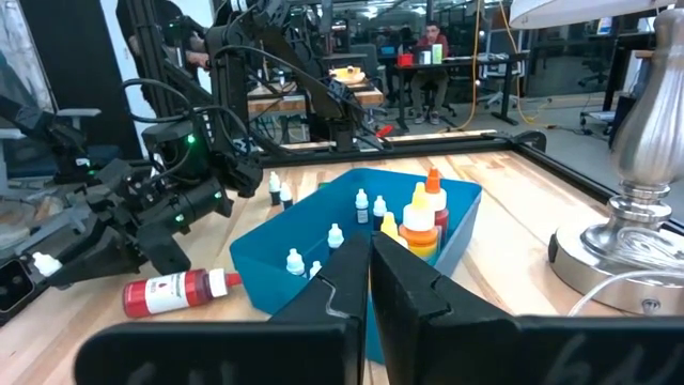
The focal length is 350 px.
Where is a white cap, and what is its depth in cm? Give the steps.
Location: (46, 263)
Edge pixels: (35, 252), (54, 272)
Size in pixels = √((54 − 35)² + (272 − 252)²) = 28 px
Physical size ≈ 2.9 cm
Depth = focal length × physical size ÷ size in pixels = 350 × 2.9 ÷ 28 = 36.2 cm
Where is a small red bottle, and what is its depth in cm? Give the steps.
Location: (186, 289)
Edge pixels: (178, 273), (185, 307)
Size in pixels = √((185 − 178)² + (307 − 273)²) = 35 px
Physical size ≈ 3.4 cm
Depth = focal length × physical size ÷ size in pixels = 350 × 3.4 ÷ 35 = 34.0 cm
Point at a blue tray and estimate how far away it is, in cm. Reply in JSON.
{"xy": [297, 228], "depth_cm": 41.2}
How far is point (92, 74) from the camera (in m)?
3.021
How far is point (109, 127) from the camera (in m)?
3.184
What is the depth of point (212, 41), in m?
0.468
